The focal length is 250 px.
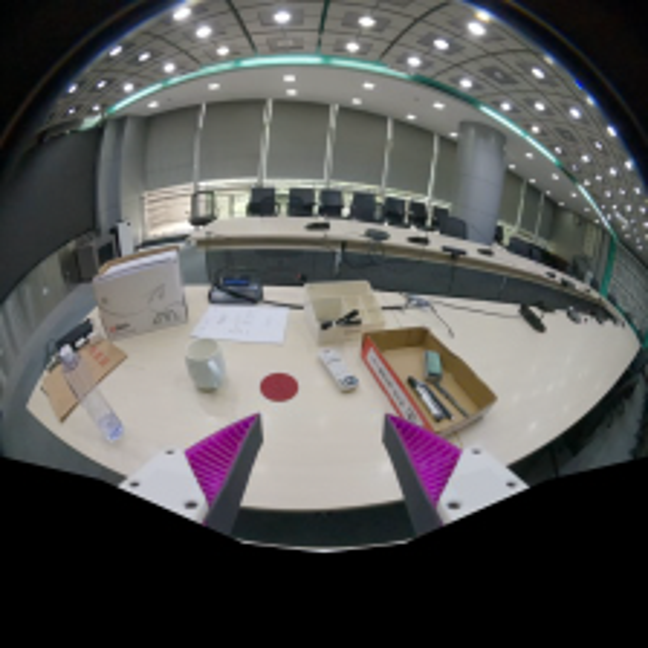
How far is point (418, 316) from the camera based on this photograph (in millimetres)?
931

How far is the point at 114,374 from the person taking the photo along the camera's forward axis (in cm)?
50.2

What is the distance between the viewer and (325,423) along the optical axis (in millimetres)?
500

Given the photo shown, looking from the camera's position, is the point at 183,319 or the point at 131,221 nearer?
the point at 183,319

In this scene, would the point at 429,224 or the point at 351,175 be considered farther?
the point at 429,224

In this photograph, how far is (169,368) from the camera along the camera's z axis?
22.44 inches

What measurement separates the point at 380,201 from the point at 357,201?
2.607 feet

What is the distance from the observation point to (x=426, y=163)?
16.260ft

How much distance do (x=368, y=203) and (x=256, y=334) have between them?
199.89 inches

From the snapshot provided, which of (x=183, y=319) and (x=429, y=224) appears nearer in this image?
(x=183, y=319)

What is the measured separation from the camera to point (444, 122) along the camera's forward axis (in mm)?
3488

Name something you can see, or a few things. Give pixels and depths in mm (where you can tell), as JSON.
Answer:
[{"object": "open cardboard box", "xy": [429, 377], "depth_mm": 622}, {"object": "red round disc", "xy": [279, 383], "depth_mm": 584}, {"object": "bottle", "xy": [94, 397]}, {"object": "white box", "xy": [140, 290], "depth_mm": 610}, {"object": "small clear cup-like container", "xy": [206, 368]}, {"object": "pale table", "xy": [319, 429], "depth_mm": 487}]

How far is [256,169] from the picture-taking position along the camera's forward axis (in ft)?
14.20

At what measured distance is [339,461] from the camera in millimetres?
425

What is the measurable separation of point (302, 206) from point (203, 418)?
16.120 feet

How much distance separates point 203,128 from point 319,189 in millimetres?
2950

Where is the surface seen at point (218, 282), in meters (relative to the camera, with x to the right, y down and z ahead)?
(-0.420, -0.159, 0.921)

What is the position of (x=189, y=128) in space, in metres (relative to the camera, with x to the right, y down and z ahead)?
(-2.781, -3.961, 3.340)
